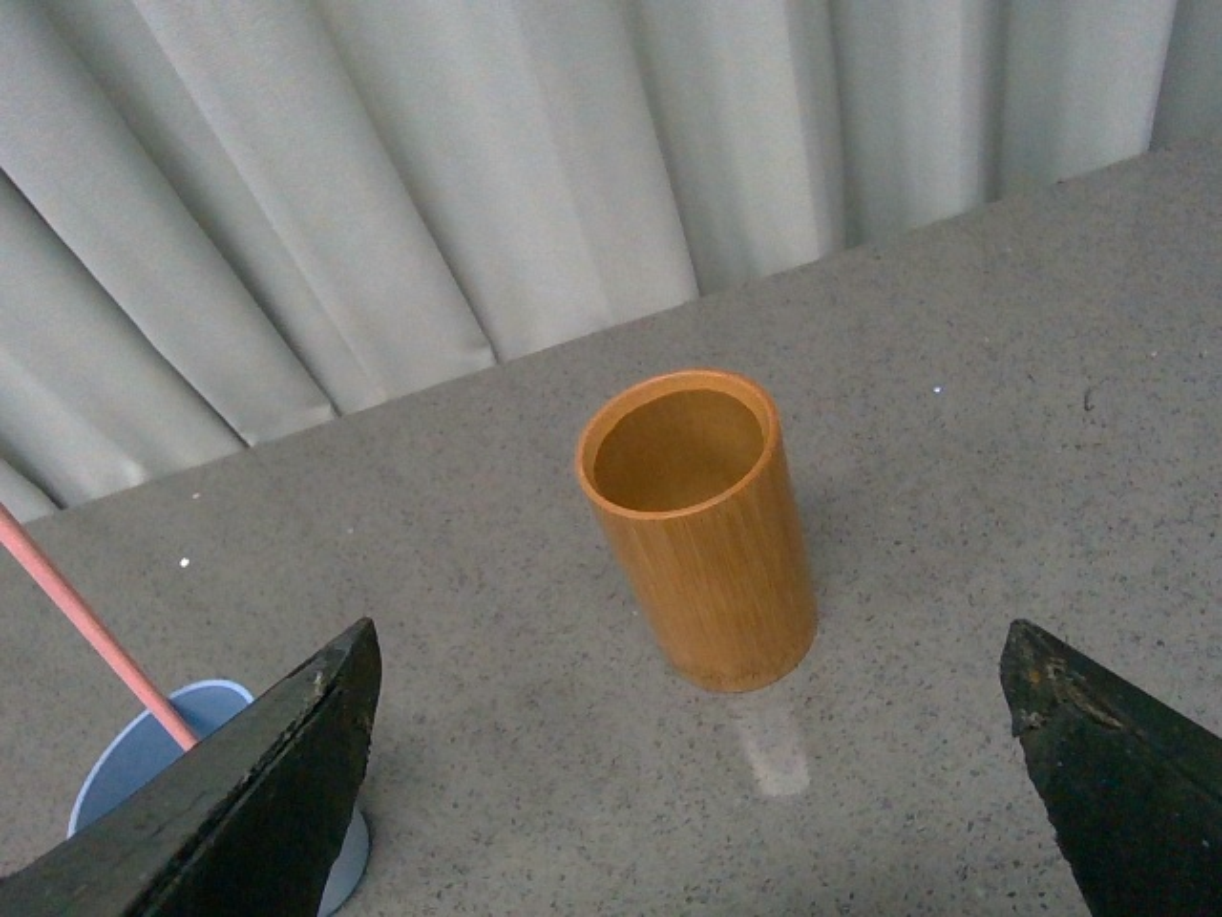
<question>Along its longest axis, how long is the holder?</question>
<answer>15.0 centimetres.</answer>
<question>Can you estimate how wide the holder actually is?</question>
<answer>7.6 centimetres.</answer>
